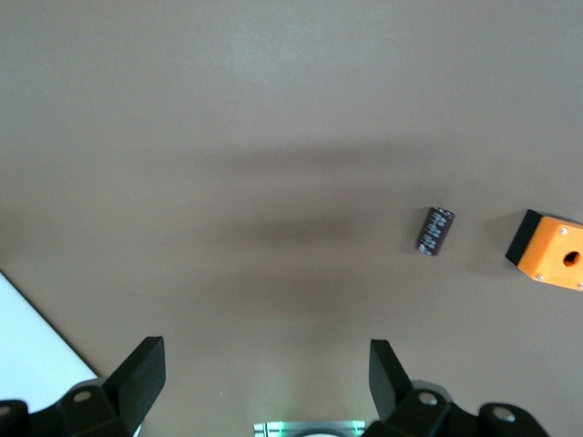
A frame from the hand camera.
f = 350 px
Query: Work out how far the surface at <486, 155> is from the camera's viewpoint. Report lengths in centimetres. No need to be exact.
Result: I'd estimate 45 cm.
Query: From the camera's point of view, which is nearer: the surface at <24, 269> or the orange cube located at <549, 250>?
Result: The nearer one is the orange cube located at <549, 250>.
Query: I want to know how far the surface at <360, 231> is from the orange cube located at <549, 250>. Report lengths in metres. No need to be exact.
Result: ~0.23 m
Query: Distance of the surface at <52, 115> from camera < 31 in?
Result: yes
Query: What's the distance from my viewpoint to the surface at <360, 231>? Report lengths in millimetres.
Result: I'd estimate 489 mm.
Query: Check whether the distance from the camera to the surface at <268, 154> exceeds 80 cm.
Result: no
